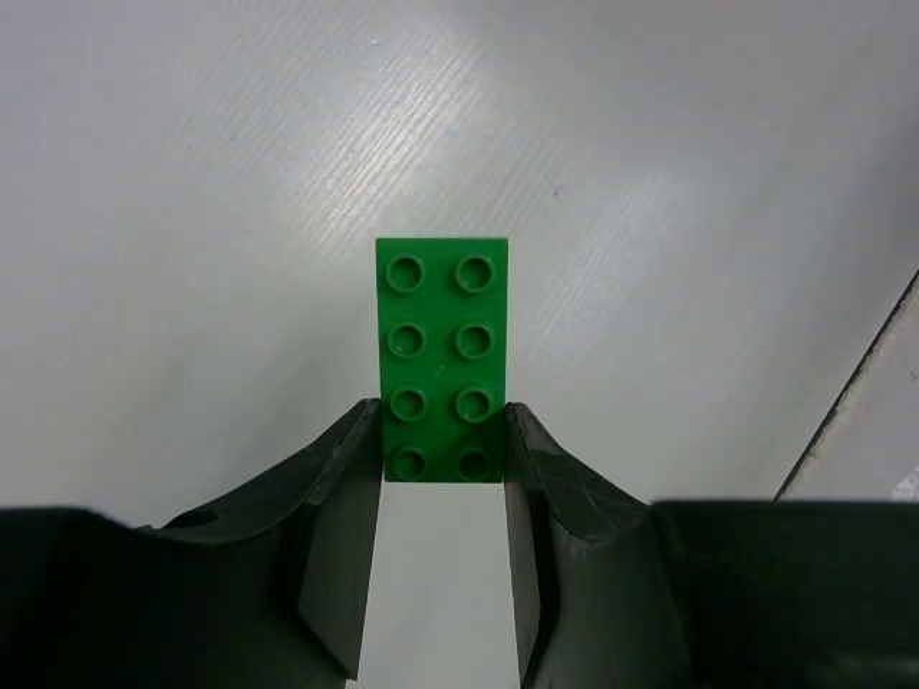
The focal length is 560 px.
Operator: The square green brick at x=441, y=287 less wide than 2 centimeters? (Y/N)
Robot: N
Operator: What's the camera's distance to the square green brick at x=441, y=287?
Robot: Somewhere near 136 millimeters.
